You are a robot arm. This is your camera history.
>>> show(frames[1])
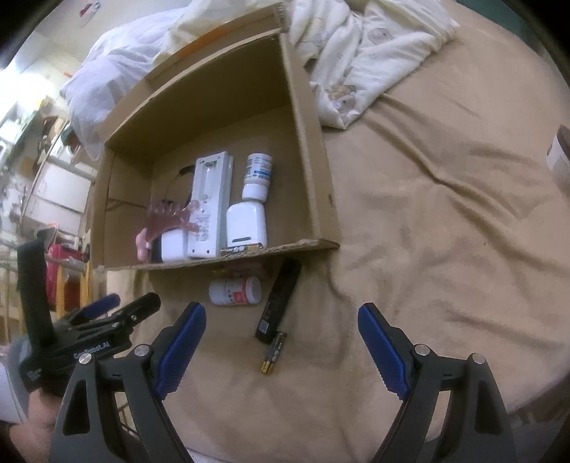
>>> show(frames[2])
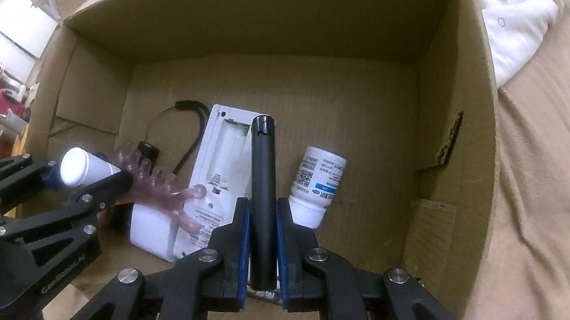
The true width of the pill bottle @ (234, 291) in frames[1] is 2.4 centimeters.
